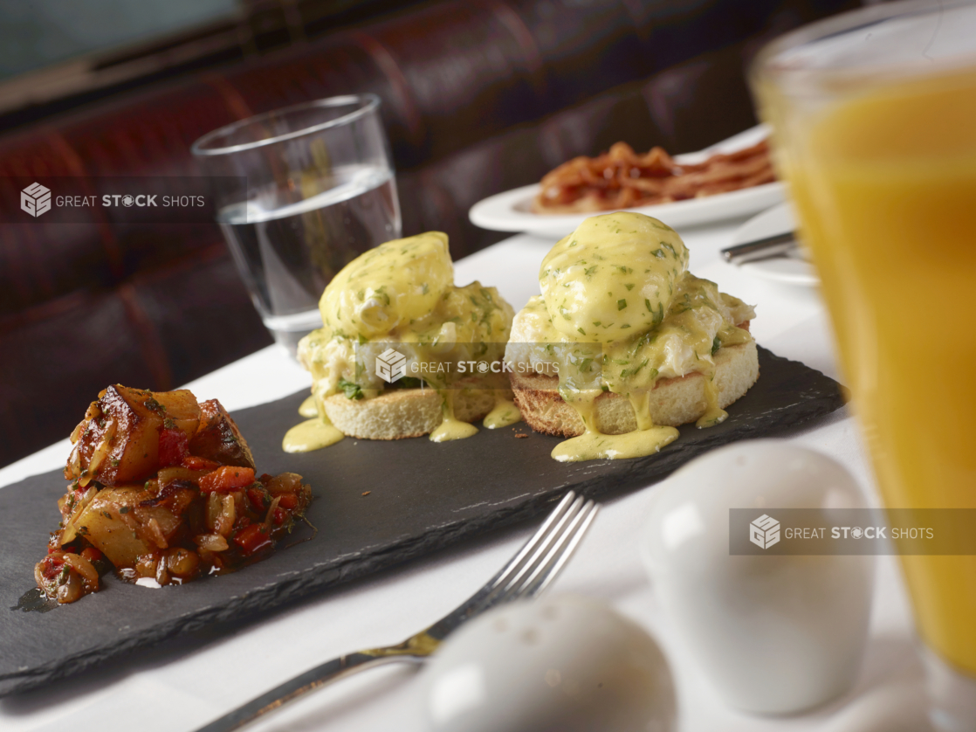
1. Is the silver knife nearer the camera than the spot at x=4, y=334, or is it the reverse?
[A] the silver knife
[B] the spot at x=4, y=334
[A]
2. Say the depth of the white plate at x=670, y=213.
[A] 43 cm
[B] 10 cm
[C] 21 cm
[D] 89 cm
[D]
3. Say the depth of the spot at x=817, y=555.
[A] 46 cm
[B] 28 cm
[A]
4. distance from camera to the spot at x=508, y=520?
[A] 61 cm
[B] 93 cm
[A]
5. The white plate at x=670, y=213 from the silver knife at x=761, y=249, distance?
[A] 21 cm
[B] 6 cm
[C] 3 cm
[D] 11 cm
[D]
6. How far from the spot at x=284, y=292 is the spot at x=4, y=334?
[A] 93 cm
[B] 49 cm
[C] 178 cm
[B]
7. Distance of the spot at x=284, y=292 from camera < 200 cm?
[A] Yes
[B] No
[A]
